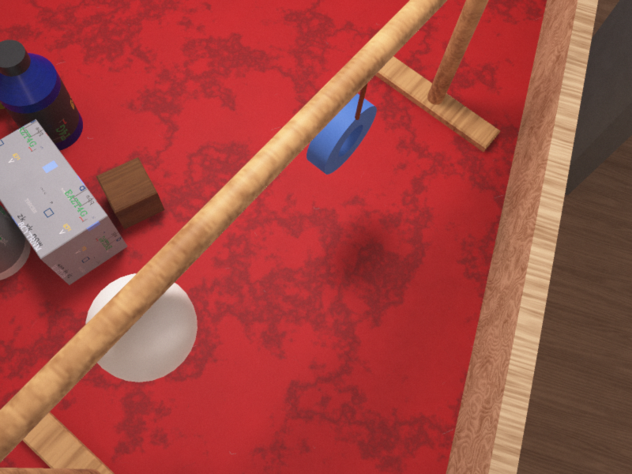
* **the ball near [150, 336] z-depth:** 34.8 cm
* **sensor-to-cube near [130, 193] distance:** 58.7 cm
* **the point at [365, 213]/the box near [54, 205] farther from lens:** the point at [365, 213]
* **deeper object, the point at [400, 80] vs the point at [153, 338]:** the point at [400, 80]
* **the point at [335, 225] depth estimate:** 63.6 cm
